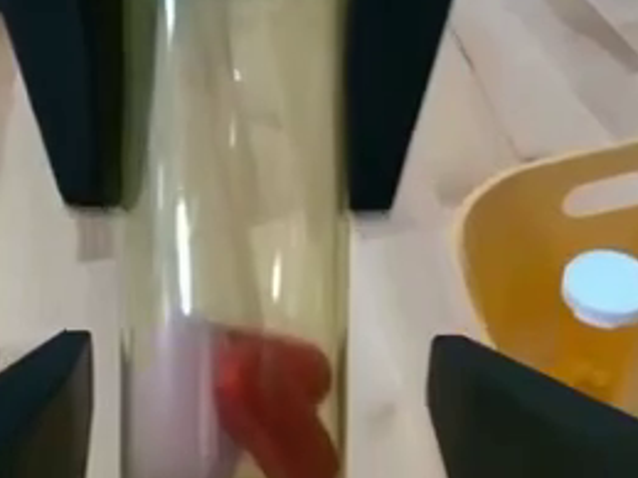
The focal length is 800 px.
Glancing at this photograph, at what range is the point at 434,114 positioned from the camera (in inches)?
16.96

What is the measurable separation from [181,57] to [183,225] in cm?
1.5

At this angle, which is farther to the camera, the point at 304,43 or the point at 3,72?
the point at 3,72

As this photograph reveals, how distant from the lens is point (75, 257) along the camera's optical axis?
373 millimetres

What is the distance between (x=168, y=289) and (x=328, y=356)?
0.62 inches

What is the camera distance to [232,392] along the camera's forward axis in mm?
70

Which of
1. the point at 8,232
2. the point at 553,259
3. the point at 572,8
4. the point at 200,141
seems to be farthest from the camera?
the point at 572,8

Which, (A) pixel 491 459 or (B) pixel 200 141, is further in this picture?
(A) pixel 491 459

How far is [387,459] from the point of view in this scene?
0.29 m

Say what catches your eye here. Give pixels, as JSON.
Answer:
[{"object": "clear medicine bottle", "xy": [230, 220]}]

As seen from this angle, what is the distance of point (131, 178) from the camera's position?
0.07 metres

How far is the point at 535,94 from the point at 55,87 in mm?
393

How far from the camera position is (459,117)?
0.43 metres

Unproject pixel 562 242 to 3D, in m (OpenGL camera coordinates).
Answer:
(0.083, -0.001, -0.296)

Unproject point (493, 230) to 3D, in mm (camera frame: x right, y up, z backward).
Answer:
(56, 3, -276)

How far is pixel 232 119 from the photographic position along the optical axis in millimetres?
70

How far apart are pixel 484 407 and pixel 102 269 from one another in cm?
29.7

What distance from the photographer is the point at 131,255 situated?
0.07 metres
